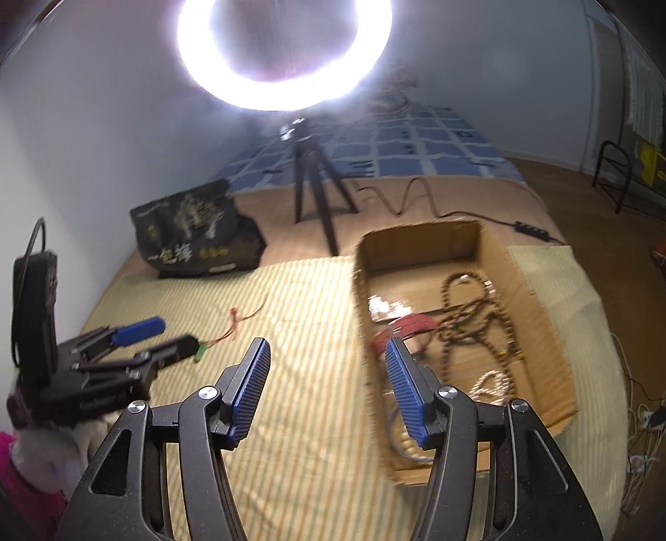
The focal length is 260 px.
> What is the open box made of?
It seems to be made of brown cardboard.
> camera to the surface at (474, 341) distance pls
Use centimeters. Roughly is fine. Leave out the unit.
23
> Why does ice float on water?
Ice floats because it is less dense than liquid water.
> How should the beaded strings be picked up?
Gently, without snagging or pulling
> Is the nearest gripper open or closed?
Wide open
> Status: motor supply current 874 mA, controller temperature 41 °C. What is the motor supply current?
874 mA
